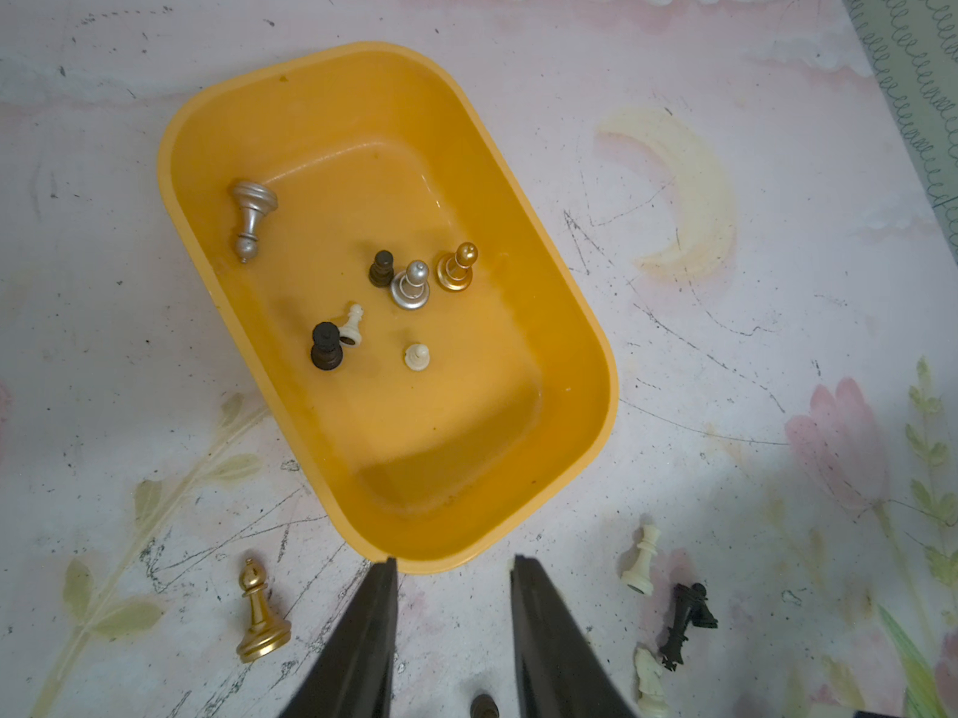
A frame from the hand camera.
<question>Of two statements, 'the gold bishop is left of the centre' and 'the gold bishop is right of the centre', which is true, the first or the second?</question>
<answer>The first.</answer>
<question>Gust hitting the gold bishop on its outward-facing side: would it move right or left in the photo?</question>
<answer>Right.</answer>
